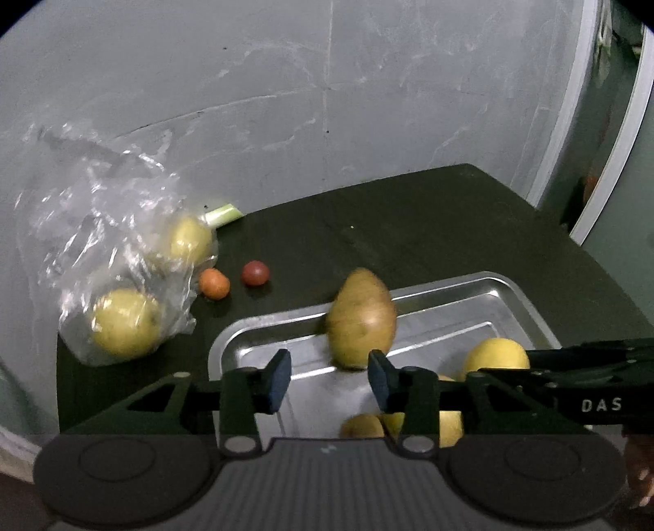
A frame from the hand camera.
> is the yellow fruit at (x=362, y=317) over 12 cm wide
Answer yes or no.
no
> Estimate the distance from the camera to the yellow fruit at (x=362, y=317). (in centimetres) Number only.
20.0
> Range to the shallow rectangular metal tray (centimetres)? Number only.
26.6
> What's the 3D distance the shallow rectangular metal tray at (x=444, y=317) to the yellow fruit at (x=362, y=317) (centimetres)? Number only.
10.7
